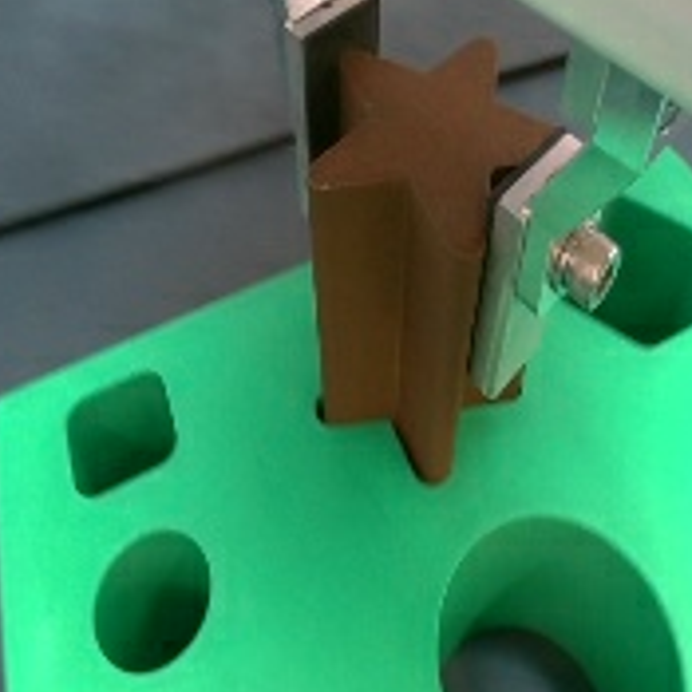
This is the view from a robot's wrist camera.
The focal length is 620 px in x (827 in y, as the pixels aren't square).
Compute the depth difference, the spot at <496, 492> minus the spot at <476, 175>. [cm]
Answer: 2.6
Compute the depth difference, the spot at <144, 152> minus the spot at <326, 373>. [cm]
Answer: 14.8
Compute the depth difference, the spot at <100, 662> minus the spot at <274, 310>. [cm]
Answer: -4.8
